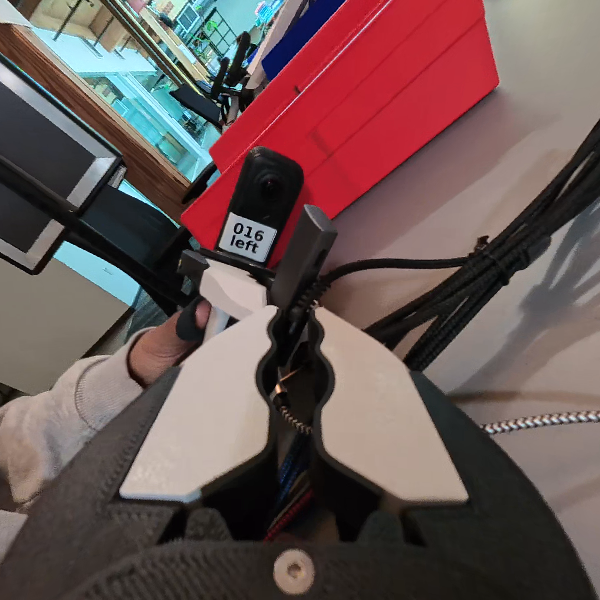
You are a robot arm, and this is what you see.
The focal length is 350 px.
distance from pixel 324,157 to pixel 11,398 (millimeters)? 5959 mm
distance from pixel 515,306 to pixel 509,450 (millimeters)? 70 mm
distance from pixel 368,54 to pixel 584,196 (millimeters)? 187 mm
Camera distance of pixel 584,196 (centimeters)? 15.2 cm
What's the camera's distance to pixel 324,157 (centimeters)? 30.9 cm
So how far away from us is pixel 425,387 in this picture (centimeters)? 8.9 cm
